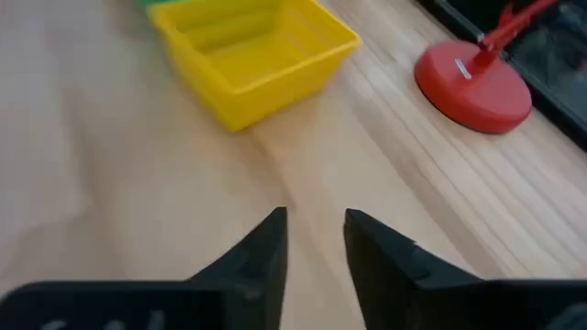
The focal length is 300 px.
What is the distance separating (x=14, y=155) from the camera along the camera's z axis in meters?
0.21

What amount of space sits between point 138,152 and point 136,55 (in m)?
0.12

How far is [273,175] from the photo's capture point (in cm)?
25.3

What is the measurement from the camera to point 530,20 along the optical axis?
323 mm

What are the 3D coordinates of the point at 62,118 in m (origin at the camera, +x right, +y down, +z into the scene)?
(-0.186, -0.039, 0.239)

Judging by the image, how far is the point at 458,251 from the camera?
25.2cm

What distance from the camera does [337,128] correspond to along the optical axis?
0.30 metres

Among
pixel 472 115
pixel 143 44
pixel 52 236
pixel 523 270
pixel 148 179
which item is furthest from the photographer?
pixel 472 115

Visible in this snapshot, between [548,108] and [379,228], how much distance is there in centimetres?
45.0

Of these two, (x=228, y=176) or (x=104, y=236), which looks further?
(x=228, y=176)

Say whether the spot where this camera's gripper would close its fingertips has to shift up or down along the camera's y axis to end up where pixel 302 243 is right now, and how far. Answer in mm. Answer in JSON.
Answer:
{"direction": "down", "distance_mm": 39}

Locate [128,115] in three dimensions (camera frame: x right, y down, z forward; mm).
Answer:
(-140, -44, 254)

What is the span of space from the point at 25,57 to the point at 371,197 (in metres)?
0.33

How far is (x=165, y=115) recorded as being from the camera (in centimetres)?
26.2

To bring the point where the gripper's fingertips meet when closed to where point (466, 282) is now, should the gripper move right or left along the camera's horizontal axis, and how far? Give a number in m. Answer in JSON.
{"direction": "right", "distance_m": 0.022}

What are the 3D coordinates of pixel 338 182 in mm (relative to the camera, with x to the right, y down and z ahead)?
(42, 14, 264)

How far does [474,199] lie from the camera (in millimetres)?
289

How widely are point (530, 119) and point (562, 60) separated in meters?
2.23

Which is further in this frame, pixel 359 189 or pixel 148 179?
pixel 359 189

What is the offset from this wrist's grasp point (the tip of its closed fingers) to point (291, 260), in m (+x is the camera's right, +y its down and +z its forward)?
(-0.011, 0.050, 0.107)

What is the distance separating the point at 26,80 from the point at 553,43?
2.65m

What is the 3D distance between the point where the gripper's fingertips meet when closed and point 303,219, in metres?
0.13

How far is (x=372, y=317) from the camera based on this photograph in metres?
0.08

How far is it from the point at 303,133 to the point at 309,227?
0.10 meters

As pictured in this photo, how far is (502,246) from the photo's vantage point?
10.47 inches

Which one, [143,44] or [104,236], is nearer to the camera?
[104,236]

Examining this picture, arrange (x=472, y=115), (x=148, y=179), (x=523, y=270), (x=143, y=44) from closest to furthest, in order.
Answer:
(x=148, y=179) < (x=523, y=270) < (x=143, y=44) < (x=472, y=115)
